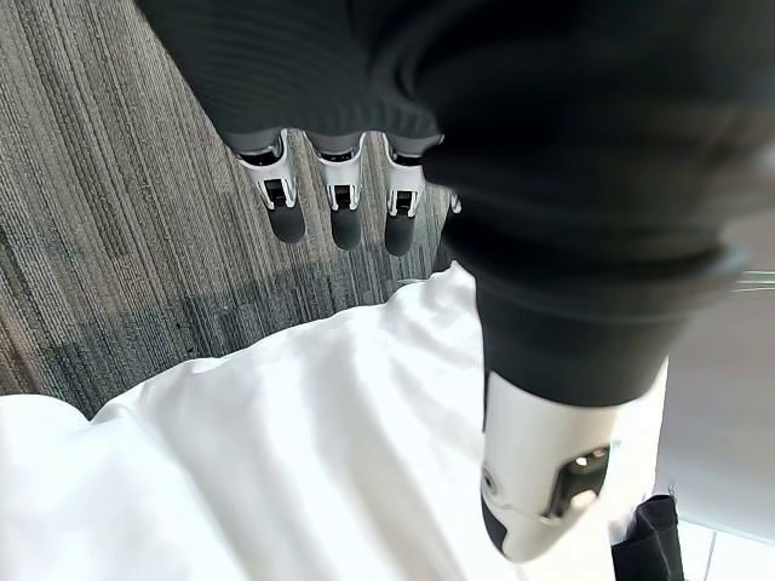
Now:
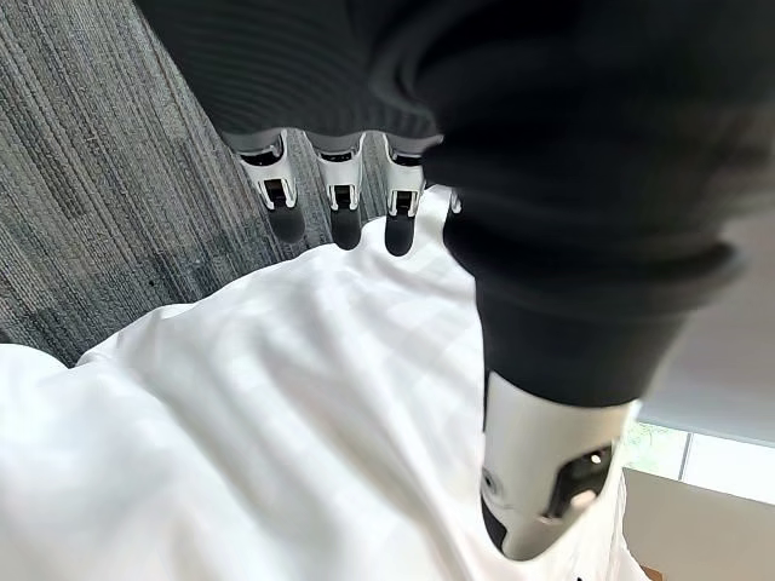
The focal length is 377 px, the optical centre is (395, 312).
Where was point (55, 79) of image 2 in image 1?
[121, 130]
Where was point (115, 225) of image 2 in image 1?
[153, 268]
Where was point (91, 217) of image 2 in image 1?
[132, 258]
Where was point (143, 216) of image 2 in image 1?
[181, 260]
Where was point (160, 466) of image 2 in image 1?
[174, 546]
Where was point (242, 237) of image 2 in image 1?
[272, 287]
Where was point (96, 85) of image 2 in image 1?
[157, 139]
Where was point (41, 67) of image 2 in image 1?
[110, 118]
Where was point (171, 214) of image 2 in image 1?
[208, 261]
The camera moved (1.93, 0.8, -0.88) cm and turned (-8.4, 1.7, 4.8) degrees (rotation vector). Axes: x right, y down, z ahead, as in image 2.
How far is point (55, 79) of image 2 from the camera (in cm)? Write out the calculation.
Match in image 1: (121, 130)
Lens distortion: small
With the camera's turn undone = (121, 130) rotated by (8.4, -1.7, -4.8) degrees = (61, 78)
Shift in x = 61 − 55 = 6 px, too small to triangulate
Depth by eye ≈ 41.2 cm
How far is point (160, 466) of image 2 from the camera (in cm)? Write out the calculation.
Match in image 1: (174, 546)
Lens distortion: small
With the camera's turn undone = (174, 546) rotated by (8.4, -1.7, -4.8) degrees = (194, 495)
Shift in x = 194 − 160 = 34 px
Pixels from centre = 194 − 395 = -201 px
Depth = (focal length × move right − pixels from centre × move ahead) / shift = (377 × 1.93 − (-201) × (-0.88)) / 34 = (727.61 − 176.88) / 34 = 550.73 / 34 = 16.2 cm
